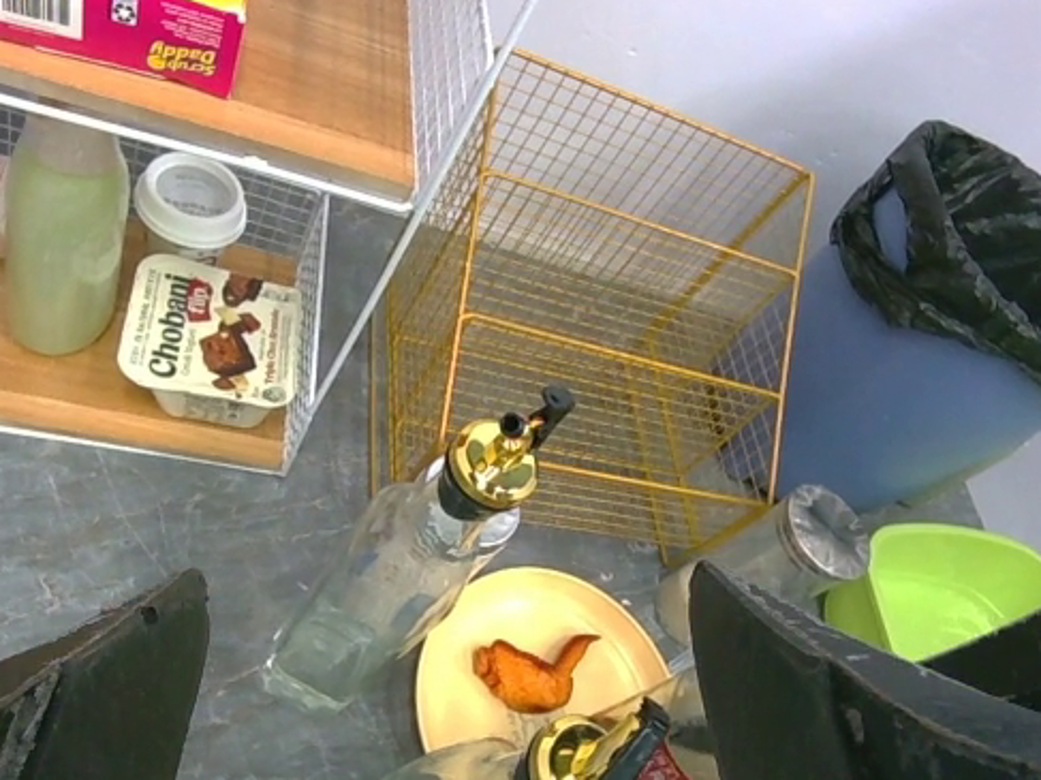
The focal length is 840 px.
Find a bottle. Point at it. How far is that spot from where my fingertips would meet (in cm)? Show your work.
Where the fingertips would meet: pixel (444, 592), depth ≈ 14.9 cm
Bottle: pixel (67, 172), depth ≈ 43.0 cm
Ahead = object depth - fingertip depth = 43.0 - 14.9 = 28.1 cm
Right of the fingertips ≈ -19.9 cm
Down from the fingertips ≈ -18.0 cm
Total distance = √(ahead² + right² + down²) = √(28.1² + (-19.9)² + (-18.0)²) = 38.9 cm
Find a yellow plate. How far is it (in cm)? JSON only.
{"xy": [533, 607], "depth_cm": 59.4}
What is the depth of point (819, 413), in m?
0.671
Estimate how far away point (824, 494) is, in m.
0.563
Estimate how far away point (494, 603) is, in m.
0.577
